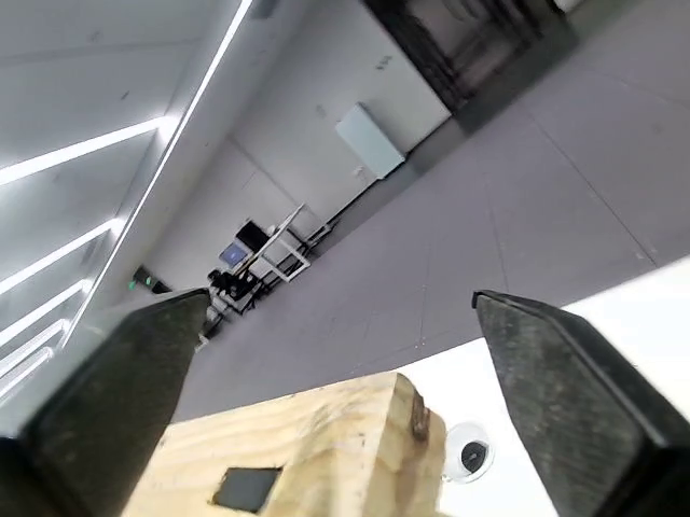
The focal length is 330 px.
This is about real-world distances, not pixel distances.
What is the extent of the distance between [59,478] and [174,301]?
1.54 inches

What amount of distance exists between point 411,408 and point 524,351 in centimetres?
15.6

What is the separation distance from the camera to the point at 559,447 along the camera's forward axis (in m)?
0.065

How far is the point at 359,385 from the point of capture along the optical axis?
0.805 ft

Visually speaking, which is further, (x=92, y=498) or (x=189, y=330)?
(x=189, y=330)

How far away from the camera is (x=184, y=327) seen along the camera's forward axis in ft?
0.274

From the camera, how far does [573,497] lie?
62 millimetres

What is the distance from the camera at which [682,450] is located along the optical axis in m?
0.046

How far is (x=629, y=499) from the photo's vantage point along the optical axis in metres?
0.052

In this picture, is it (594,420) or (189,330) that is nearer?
(594,420)

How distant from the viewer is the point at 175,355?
7.9 centimetres

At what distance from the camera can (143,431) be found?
69mm

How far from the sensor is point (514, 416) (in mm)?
79

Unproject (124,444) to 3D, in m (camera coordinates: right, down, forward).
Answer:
(-0.043, 0.033, 0.064)

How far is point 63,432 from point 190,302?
0.038 metres

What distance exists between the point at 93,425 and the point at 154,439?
0.060ft

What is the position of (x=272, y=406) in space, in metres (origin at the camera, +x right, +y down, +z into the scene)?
(-0.072, 0.132, 0.333)

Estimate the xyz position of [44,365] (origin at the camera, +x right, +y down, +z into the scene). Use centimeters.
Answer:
(-5.3, 1.6, 5.8)

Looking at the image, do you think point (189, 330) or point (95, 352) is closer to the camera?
point (95, 352)
